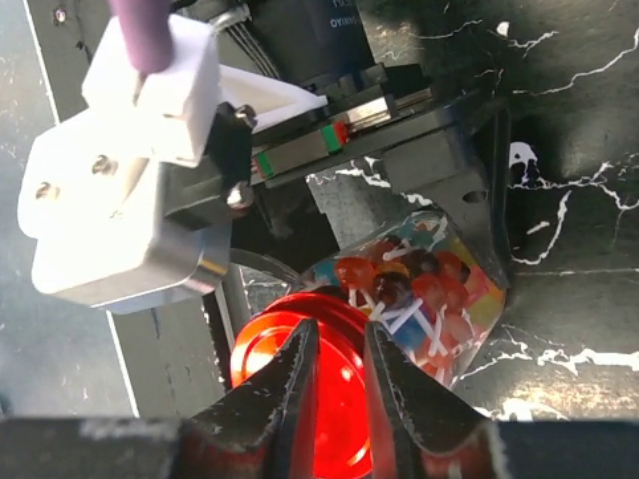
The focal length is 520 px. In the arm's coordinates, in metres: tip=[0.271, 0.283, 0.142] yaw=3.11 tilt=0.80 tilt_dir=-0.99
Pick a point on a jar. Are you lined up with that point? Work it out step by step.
Jar: pixel (411, 279)
Going straight down, the gripper lands at: (359, 320)
Error right in the picture ≈ -0.001 m
Error up in the picture ≈ 0.003 m
Picture right, in the arm's axes = (cos(yaw), sin(yaw)) = (cos(3.11), sin(3.11)) = (-1.000, 0.032)
Picture up, in the arm's axes = (-sin(yaw), cos(yaw)) = (-0.032, -1.000)
Move = error right × picture right + error up × picture up = -0.001 × (-1.000, 0.032) + 0.003 × (-0.032, -1.000) = (0.001, -0.003) m
Target = tip + move = (0.271, 0.283) + (0.001, -0.003) = (0.272, 0.280) m
Distance to move = √(0.001² + (-0.003)²) = 0.003 m
Lined up (within 0.02 m)? 0.003 < 0.02, so yes
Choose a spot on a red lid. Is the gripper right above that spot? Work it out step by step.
Red lid: pixel (344, 447)
Going straight down, the gripper lands at: (359, 320)
Error right in the picture ≈ 0.000 m
Error up in the picture ≈ -0.038 m
Picture right, in the arm's axes = (cos(yaw), sin(yaw)) = (cos(3.11), sin(3.11)) = (-1.000, 0.032)
Picture up, in the arm's axes = (-sin(yaw), cos(yaw)) = (-0.032, -1.000)
Move = error right × picture right + error up × picture up = 0.000 × (-1.000, 0.032) + (-0.038) × (-0.032, -1.000) = (0.001, 0.038) m
Target = tip + move = (0.271, 0.283) + (0.001, 0.038) = (0.272, 0.321) m
Distance to move = √(0.001² + 0.038²) = 0.038 m
Lined up (within 0.02 m)? 0.038 ≥ 0.02, so no
